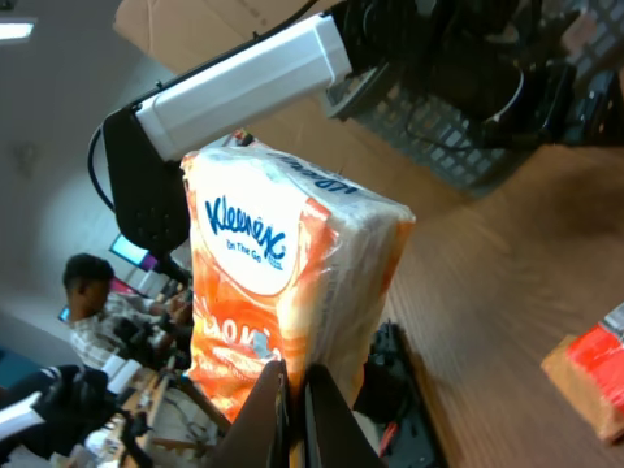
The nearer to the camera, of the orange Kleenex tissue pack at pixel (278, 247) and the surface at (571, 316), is the orange Kleenex tissue pack at pixel (278, 247).
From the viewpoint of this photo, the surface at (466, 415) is 481 mm away.
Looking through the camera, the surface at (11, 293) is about 4928 mm away.
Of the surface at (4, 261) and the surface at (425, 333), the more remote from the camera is the surface at (4, 261).
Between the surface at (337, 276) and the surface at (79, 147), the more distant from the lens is the surface at (79, 147).
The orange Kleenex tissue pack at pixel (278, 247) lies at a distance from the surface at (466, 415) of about 476 mm.
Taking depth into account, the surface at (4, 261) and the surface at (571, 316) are 5893 mm apart.
